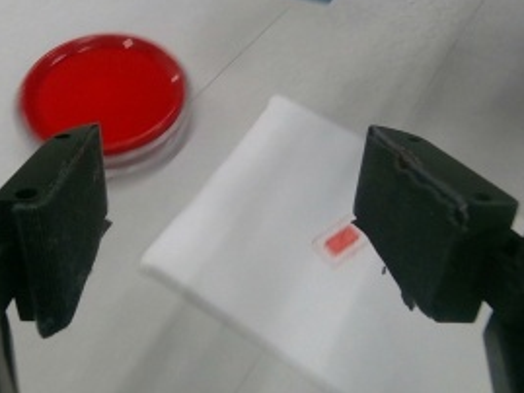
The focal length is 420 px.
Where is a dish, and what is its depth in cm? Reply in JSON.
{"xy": [102, 94], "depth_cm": 19.5}
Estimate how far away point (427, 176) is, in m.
0.080
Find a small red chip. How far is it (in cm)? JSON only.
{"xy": [343, 242], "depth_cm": 17.1}
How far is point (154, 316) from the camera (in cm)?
15.3
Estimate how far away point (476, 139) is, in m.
0.201
